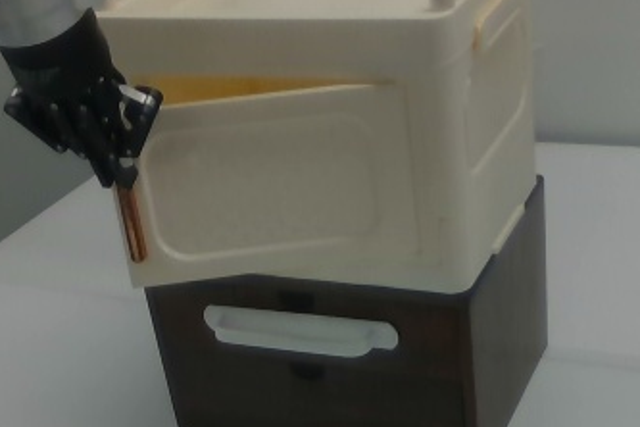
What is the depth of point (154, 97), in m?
0.906
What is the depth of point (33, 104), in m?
0.933
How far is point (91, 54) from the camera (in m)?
0.858
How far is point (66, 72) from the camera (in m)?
0.852
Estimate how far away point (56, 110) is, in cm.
90.8
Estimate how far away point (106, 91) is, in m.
0.887
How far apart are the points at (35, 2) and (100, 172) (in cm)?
20.0
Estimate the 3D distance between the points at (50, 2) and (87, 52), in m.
0.058
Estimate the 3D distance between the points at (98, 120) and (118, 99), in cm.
2.8
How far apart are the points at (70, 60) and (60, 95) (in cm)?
3.0
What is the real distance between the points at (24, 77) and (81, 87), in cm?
4.2
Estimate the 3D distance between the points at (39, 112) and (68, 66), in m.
0.100
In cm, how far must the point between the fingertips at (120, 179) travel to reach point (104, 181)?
1.6
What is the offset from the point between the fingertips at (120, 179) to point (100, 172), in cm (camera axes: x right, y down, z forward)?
-1.3, -0.3, -2.0
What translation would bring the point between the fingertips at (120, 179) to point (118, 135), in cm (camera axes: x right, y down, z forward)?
0.6, -2.8, -4.3
